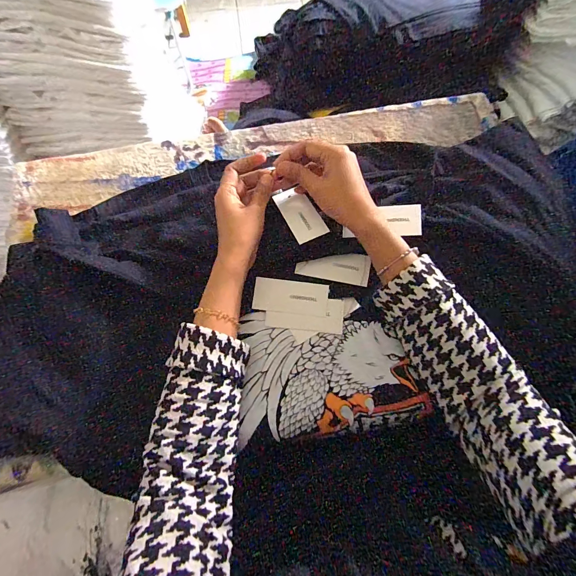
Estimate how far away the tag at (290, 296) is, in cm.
39.4
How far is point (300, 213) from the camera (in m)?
0.403
